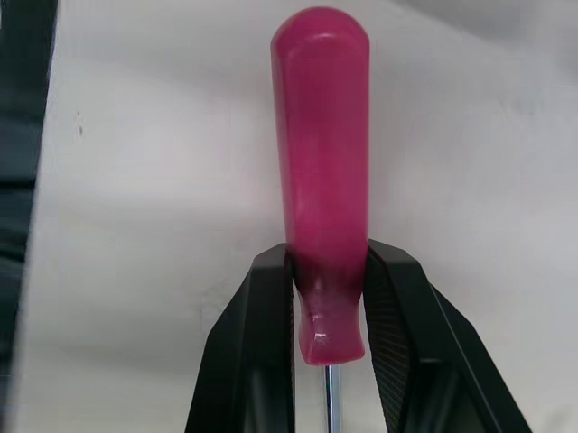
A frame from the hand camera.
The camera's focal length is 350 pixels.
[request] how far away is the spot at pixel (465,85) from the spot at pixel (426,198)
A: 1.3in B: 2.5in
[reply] A
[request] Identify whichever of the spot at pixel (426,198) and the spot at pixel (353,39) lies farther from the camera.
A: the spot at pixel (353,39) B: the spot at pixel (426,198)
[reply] B
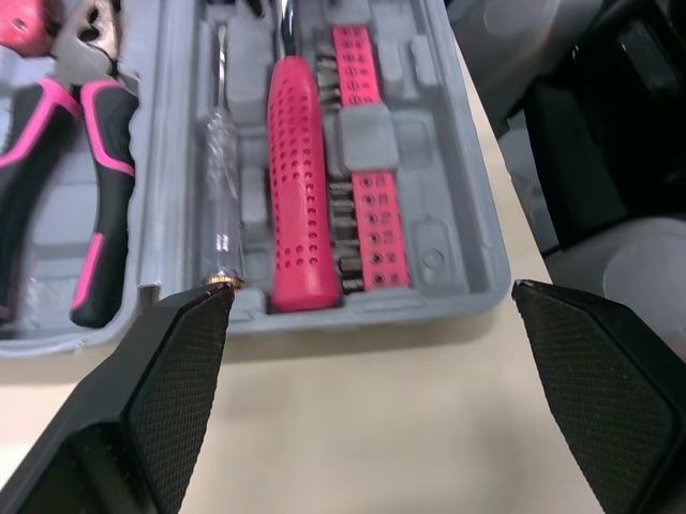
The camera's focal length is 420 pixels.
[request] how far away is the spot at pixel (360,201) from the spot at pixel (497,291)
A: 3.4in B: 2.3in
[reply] B
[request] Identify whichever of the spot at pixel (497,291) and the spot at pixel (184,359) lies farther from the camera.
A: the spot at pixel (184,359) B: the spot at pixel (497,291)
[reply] B
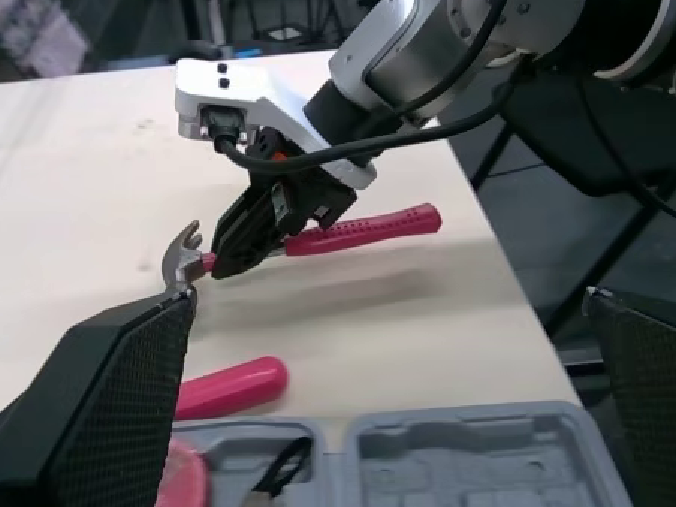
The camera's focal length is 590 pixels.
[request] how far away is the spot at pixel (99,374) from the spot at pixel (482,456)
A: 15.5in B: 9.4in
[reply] B
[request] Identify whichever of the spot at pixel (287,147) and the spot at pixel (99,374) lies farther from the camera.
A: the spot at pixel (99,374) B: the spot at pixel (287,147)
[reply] B
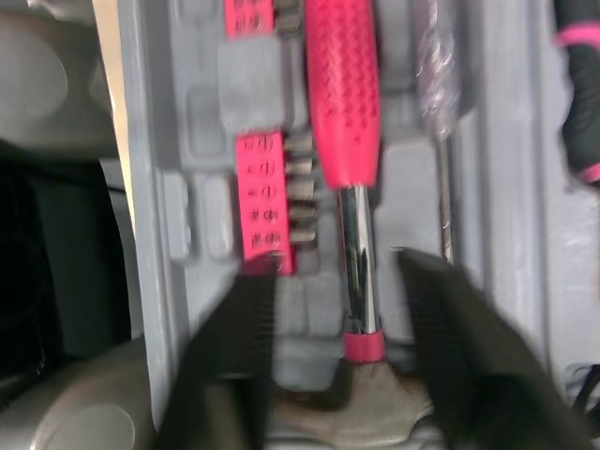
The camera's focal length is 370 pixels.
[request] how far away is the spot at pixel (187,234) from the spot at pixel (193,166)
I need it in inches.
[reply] 1.0in.
